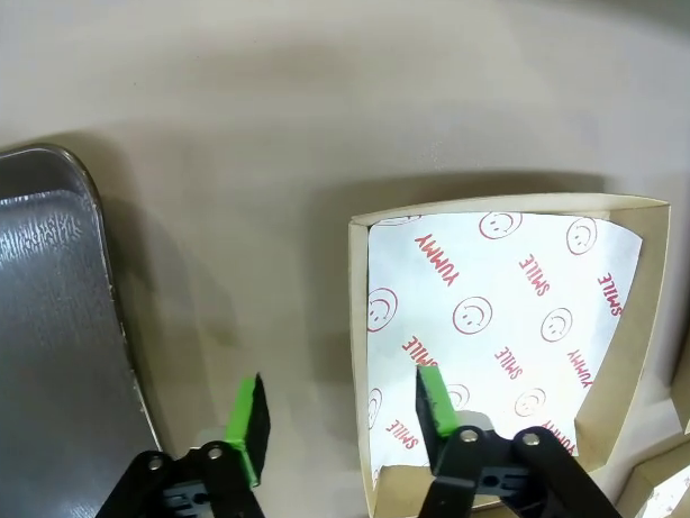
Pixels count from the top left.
farther from camera (the surface at (644, 451) vs the box at (510, 203)): surface at (644, 451)
farther from camera (the surface at (598, 205) vs the surface at (617, 314)): surface at (617, 314)
farther from camera (the surface at (483, 332) vs the surface at (284, 174)): surface at (483, 332)
the surface at (15, 347) depth (from camera) (m): 0.16
the surface at (375, 502) depth estimate (m): 0.17
